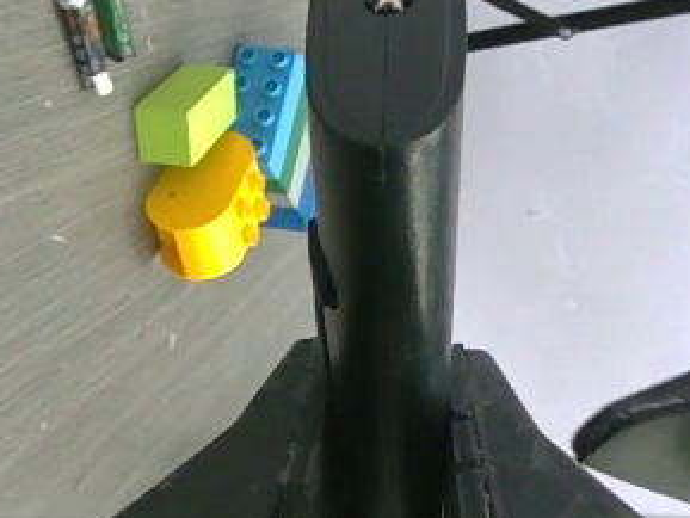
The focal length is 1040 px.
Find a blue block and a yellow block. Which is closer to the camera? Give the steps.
Blue block: at (270, 94), depth ~ 50.6 cm
Yellow block: at (208, 201), depth ~ 43.9 cm
Comparison: 43.9 < 50.6
Closer to the camera: yellow block
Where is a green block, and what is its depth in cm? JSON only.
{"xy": [187, 113], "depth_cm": 41.8}
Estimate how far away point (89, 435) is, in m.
0.422
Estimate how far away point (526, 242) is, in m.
0.851
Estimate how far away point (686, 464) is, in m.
0.221
